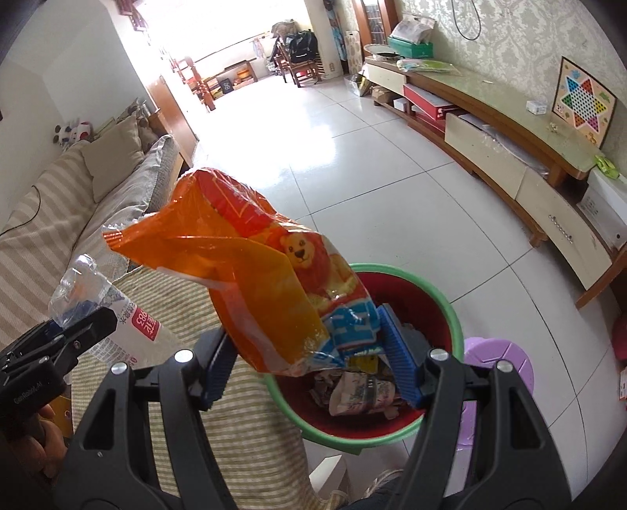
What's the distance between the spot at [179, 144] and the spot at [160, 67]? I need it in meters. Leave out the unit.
0.96
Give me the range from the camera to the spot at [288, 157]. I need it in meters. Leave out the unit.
1.40
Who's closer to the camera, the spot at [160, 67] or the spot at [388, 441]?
spot at [388, 441]
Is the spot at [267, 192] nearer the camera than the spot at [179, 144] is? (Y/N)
Y
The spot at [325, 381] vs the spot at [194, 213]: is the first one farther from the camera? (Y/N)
Y
